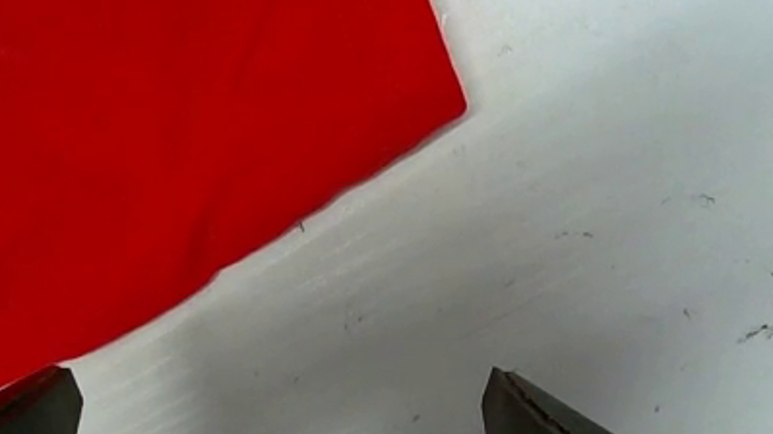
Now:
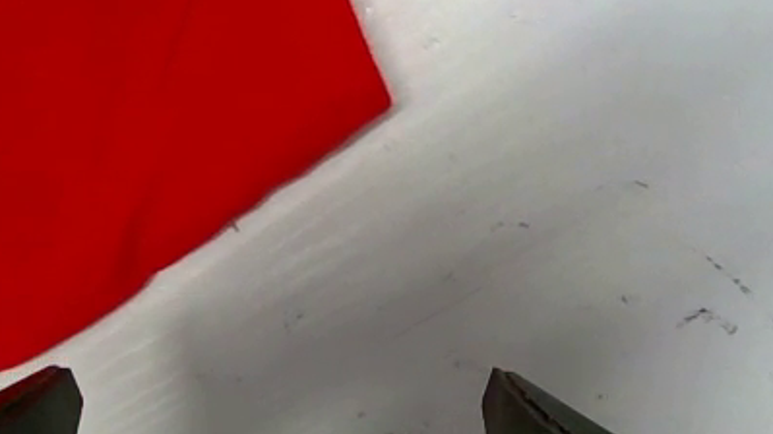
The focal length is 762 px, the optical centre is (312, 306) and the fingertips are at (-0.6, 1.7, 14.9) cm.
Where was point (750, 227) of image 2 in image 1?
out of view
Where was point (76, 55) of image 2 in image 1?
[153, 54]
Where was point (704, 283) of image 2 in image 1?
[767, 299]
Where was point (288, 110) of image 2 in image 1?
[361, 113]
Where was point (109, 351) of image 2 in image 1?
[169, 346]
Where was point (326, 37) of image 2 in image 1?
[403, 41]
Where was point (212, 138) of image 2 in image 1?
[283, 139]
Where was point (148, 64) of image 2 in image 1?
[223, 65]
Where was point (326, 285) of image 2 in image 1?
[388, 288]
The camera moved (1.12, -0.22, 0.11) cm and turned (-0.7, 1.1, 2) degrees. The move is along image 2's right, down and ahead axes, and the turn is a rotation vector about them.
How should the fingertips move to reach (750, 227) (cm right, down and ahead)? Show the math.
Same point in image 1: out of view, so can't triangulate
Depth by eye ≈ 18.2 cm
Right of the camera = (x - centre x) * depth / focal length = (750 - 312) * 18.2 / 762 = 10.5 cm
Down from the camera = (y - centre y) * depth / focal length = (227 - 306) * 18.2 / 762 = -1.9 cm
Offset = (right, down, depth) - fingertips = (10.5, -1.9, 18.2) - (-0.6, 1.7, 14.9) = (11.1, -3.6, 3.3) cm
Is that point where the fingertips would close? no
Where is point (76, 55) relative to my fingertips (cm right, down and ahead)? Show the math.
Same point in image 1: (153, 54)
Lens distortion: small
Without the rotation = (153, 54) rotated by (0.7, -1.1, -2) degrees = (128, 49)
Shift in x = 128 - 76 = 52 px
Pixels from centre = 128 - 312 = -184 px
Depth = (focal length * move right - pixels from centre * move ahead) / shift = (762 * 1.12 - (-184) * 0.11) / 52 = (853.44 - (-20.24)) / 52 = 873.68 / 52 = 16.8 cm
Right of the camera = (x - centre x) * depth / focal length = (76 - 312) * 16.8 / 762 = -5.2 cm
Down from the camera = (y - centre y) * depth / focal length = (55 - 306) * 16.8 / 762 = -5.5 cm
Offset = (right, down, depth) - fingertips = (-5.2, -5.5, 16.8) - (-0.6, 1.7, 14.9) = (-4.6, -7.2, 1.9) cm
Is that point where the fingertips would close? no
